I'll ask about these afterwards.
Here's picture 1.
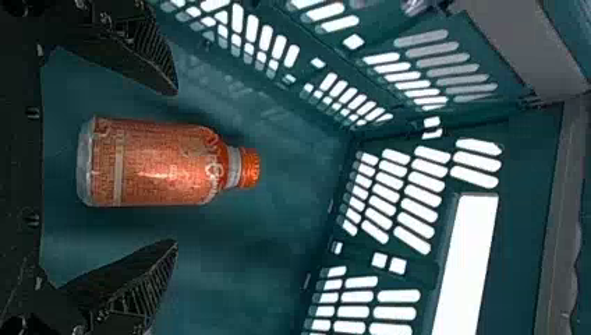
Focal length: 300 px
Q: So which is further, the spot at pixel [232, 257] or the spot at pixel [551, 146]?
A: the spot at pixel [232, 257]
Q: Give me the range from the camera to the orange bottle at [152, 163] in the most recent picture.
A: 0.210 metres
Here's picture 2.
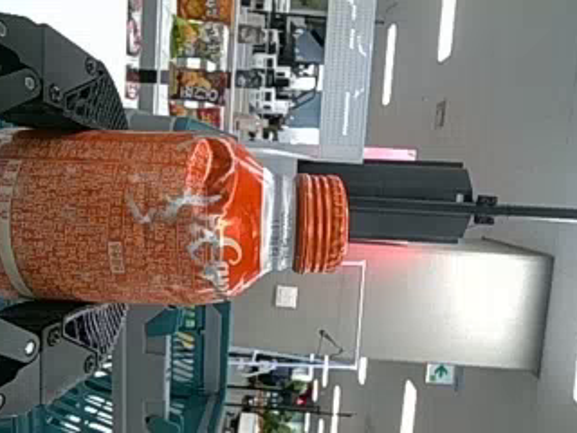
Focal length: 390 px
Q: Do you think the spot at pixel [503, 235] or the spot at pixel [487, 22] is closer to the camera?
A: the spot at pixel [503, 235]
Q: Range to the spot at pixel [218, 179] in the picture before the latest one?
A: 0.237 metres
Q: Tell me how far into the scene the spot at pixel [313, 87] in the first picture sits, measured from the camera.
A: 0.305 metres
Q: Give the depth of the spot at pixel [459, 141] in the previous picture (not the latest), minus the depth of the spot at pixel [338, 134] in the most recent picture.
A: -1.424 metres
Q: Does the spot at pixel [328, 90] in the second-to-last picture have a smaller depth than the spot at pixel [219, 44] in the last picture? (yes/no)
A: yes
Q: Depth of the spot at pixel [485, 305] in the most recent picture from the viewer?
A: 2.362 metres
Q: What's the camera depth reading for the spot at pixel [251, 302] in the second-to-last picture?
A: 0.323 metres
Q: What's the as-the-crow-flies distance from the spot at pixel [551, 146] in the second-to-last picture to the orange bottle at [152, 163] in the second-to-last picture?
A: 0.272 metres
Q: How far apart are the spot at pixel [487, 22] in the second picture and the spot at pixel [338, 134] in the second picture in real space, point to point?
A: 2.683 metres
